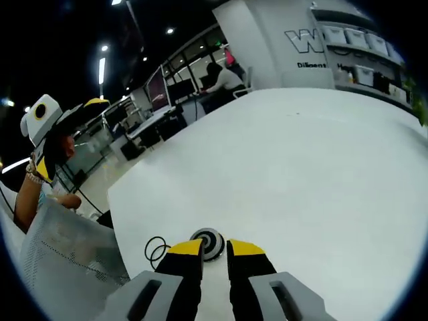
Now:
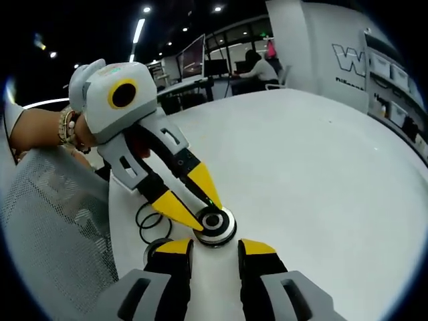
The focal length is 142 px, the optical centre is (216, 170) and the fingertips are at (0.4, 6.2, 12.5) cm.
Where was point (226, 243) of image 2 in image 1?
[217, 257]
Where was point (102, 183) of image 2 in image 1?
[107, 231]
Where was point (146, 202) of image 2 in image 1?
[151, 238]
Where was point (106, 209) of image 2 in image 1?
[117, 253]
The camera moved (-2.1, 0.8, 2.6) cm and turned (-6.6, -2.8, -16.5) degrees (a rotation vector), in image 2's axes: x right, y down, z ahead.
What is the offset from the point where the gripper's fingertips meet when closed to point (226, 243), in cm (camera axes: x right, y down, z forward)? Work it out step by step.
Same point in image 1: (217, 257)
Lens distortion: too large to triangulate
Estimated depth ≈ 12.5 cm
Right of the camera ≈ 1.1 cm
Down from the camera ≈ 7.2 cm
Offset = (right, down, depth) - fingertips = (1.1, 7.2, 12.5) - (0.4, 6.2, 12.5) = (0.7, 1.0, 0.0) cm
Would the fingertips close on that exact spot? maybe
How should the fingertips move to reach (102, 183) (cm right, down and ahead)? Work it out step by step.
Same point in image 1: (107, 231)
Lens distortion: too large to triangulate
Estimated depth ≈ 22.9 cm
Right of the camera ≈ -24.1 cm
Down from the camera ≈ 2.8 cm
Offset = (right, down, depth) - fingertips = (-24.1, 2.8, 22.9) - (0.4, 6.2, 12.5) = (-24.5, -3.4, 10.4) cm
Would the fingertips close on that exact spot? no
